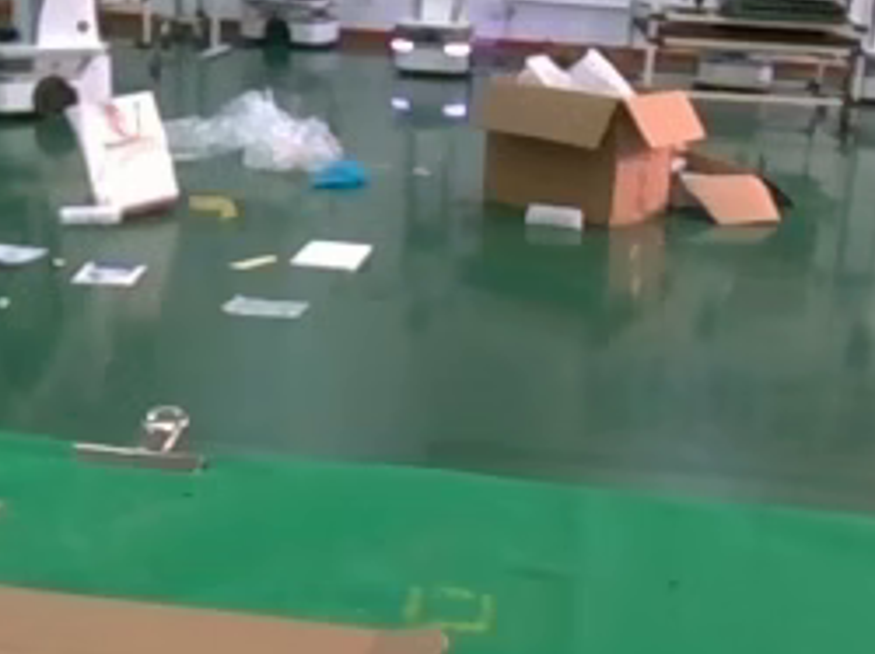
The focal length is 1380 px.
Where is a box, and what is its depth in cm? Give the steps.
Pixel: (579, 152)
Opposite edges: (489, 149), (670, 161)
Apparent size = √((670 - 489)² + (161 - 149)²) = 181 px
Actual size ≈ 55.4 cm
Distance = focal length × actual size / apparent size = 1380 × 55.4 / 181 = 422.4 cm
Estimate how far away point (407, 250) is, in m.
3.770
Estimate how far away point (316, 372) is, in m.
2.973
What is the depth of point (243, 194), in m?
4.128
